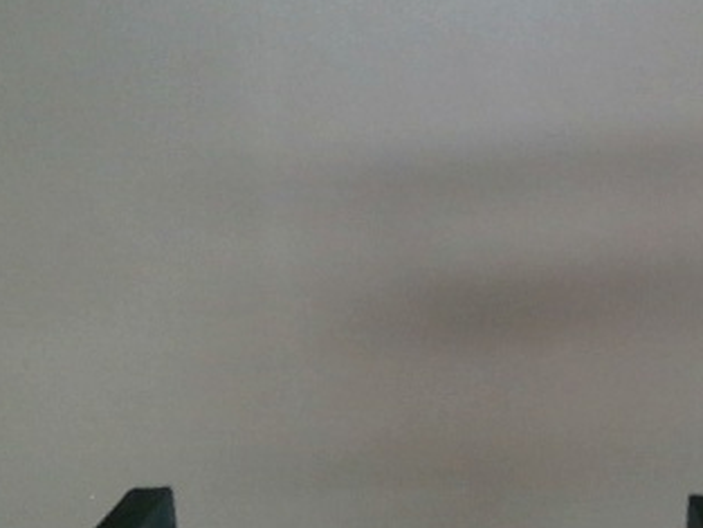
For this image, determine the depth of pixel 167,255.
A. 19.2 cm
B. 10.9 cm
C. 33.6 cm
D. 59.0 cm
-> D
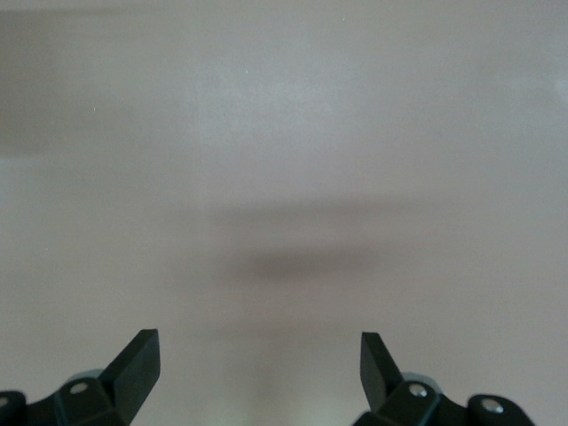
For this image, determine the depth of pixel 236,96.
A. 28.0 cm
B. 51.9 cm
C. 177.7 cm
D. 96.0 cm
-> B
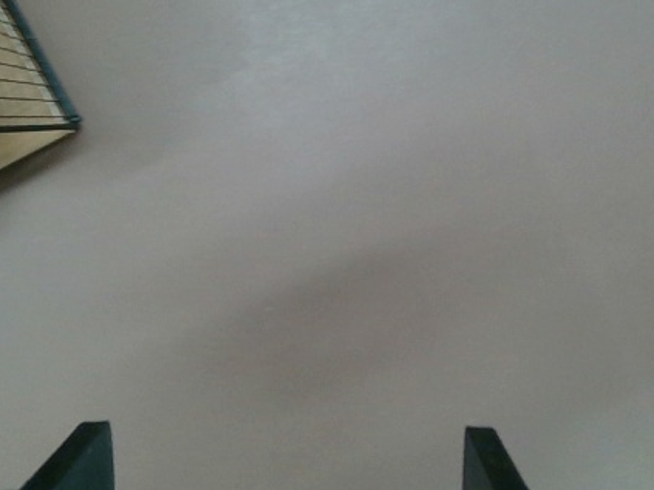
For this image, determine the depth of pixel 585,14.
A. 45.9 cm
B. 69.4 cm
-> A
